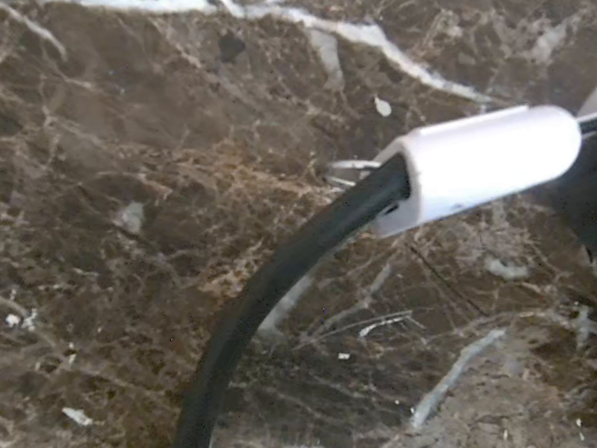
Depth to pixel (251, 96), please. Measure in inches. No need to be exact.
around 6 inches
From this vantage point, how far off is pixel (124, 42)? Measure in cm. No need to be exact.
around 16 centimetres
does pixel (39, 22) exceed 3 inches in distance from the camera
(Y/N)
Y
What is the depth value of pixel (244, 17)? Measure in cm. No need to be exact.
around 17 centimetres
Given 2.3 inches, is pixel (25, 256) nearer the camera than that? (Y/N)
N
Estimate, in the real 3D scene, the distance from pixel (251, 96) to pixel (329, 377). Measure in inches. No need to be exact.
around 3 inches
